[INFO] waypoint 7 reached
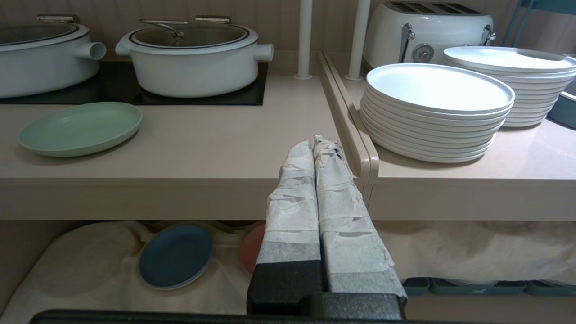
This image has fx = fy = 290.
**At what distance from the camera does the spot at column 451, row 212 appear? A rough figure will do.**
48 cm

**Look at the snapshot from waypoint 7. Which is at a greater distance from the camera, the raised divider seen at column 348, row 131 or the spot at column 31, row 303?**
The spot at column 31, row 303

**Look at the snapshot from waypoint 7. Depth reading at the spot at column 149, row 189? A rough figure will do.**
44 cm

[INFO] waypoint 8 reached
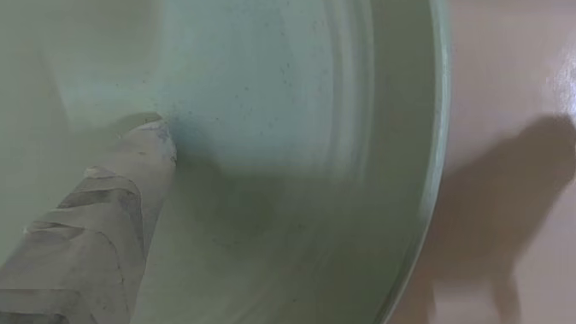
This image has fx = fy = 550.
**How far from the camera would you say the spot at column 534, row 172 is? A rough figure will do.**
20 cm

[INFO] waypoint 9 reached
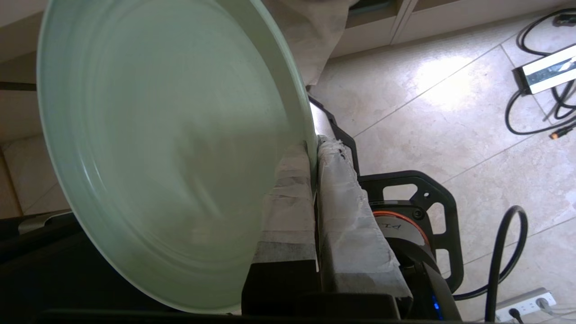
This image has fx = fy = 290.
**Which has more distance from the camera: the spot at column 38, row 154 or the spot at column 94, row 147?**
The spot at column 38, row 154

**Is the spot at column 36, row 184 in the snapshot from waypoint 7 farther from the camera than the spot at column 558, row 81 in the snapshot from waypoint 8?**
Yes

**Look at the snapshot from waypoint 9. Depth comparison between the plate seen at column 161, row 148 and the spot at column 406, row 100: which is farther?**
The spot at column 406, row 100

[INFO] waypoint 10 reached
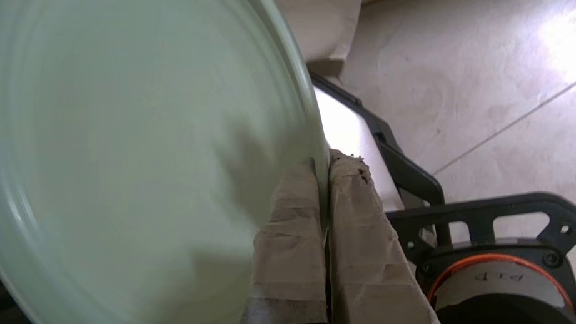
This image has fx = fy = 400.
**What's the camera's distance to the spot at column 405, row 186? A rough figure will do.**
53 cm

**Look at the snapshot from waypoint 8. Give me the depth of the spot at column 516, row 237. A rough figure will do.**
21 cm

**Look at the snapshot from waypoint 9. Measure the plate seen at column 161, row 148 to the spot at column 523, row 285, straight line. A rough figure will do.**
146 cm

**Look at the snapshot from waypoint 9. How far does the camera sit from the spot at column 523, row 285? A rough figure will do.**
113 cm

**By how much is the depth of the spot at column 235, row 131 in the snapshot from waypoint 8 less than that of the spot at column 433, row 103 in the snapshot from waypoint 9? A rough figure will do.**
87 cm

